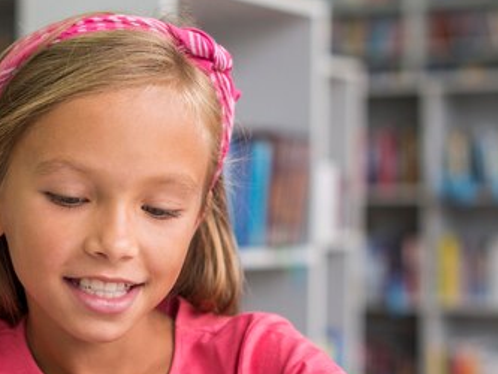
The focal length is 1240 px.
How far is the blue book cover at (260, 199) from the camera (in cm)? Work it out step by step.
Endpoints: (263, 139), (257, 246)
Real size ≈ 23.6 cm
Apparent size = √((263 - 257)² + (246 - 139)²) = 107 px
Distance = focal length × real size / apparent size = 1240 × 23.6 / 107 = 273.5 cm
